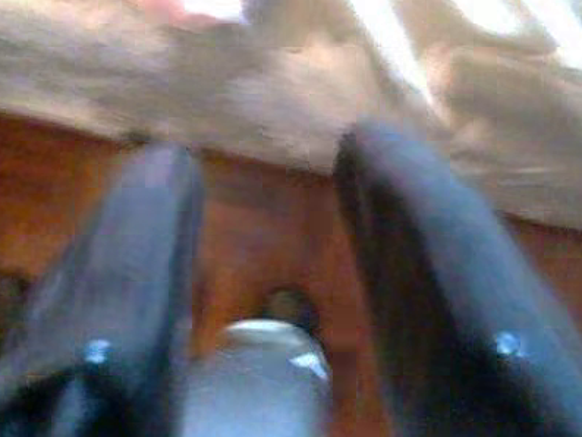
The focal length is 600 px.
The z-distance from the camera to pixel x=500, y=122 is 32 cm.
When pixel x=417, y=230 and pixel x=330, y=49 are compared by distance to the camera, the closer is pixel x=417, y=230.
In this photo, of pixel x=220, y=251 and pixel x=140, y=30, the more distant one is pixel x=220, y=251.
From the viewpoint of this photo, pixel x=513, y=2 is 27 cm away.
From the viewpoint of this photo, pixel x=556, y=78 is 29 cm away.
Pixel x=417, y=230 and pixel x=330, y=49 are 23 cm apart.
